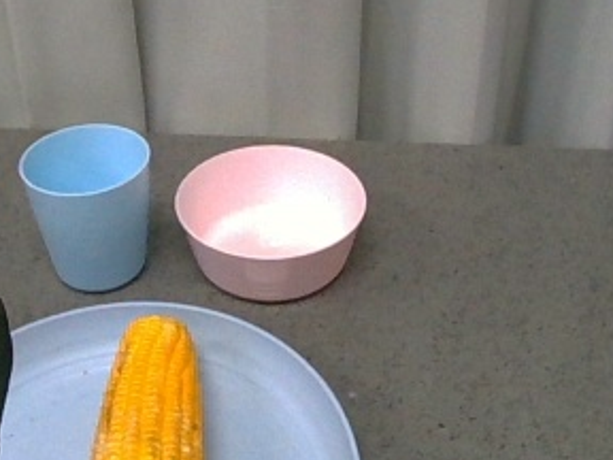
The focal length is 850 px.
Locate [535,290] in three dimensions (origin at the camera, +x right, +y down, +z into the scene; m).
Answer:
(0.141, 0.036, 0.538)

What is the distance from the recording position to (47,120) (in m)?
0.678

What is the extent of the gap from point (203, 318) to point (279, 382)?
5.8 cm

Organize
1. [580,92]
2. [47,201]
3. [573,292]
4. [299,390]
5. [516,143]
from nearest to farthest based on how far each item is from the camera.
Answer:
[299,390]
[47,201]
[573,292]
[580,92]
[516,143]

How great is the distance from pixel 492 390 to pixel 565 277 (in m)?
0.113

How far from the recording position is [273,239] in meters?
0.572

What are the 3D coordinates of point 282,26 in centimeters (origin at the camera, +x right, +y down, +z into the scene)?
(-1.8, -15.2, 62.2)

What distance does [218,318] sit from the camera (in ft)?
1.554

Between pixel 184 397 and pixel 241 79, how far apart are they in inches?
12.32

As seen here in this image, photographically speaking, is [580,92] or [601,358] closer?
[601,358]

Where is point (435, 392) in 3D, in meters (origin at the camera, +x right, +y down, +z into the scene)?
(0.069, 0.086, 0.471)

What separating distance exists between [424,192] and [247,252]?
144 mm

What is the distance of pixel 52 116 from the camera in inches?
26.57

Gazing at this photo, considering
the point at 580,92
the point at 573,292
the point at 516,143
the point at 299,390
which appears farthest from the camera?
the point at 516,143

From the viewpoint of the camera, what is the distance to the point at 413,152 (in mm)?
666

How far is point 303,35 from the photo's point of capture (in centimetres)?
62.9

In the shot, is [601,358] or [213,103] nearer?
[601,358]

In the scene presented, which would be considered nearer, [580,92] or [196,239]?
[196,239]

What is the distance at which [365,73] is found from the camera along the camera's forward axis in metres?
0.676

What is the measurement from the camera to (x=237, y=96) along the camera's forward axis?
26.20 inches

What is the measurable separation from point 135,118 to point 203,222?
166 mm

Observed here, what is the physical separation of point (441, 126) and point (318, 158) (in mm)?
154

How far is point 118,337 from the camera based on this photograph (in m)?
0.477
